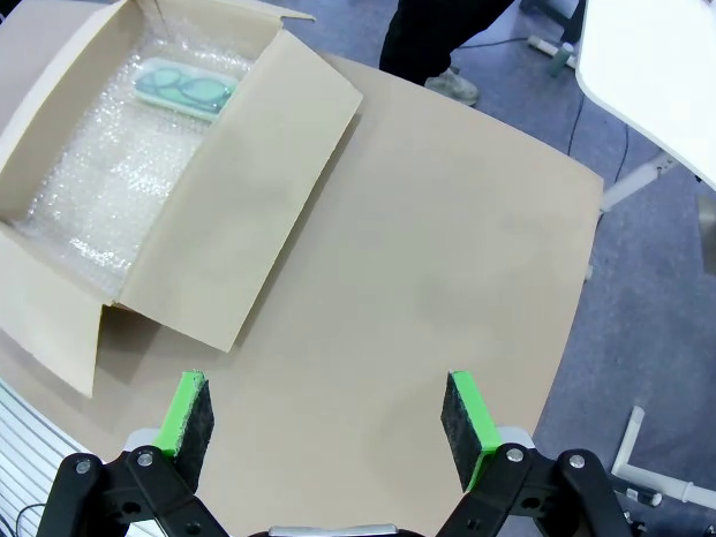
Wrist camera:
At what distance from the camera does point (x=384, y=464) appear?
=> Approximately 42 cm.
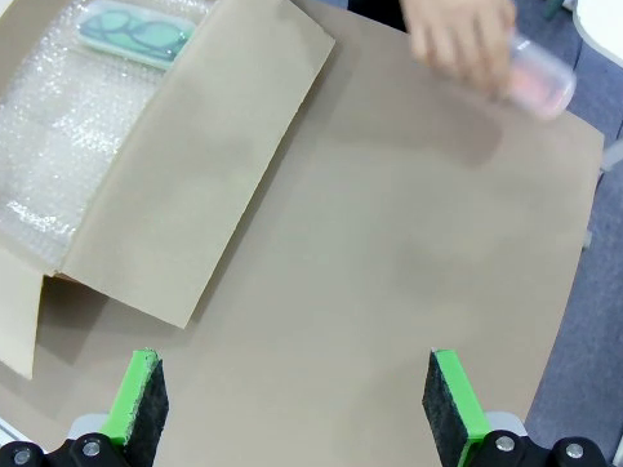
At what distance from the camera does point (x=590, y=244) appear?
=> Approximately 139 cm.
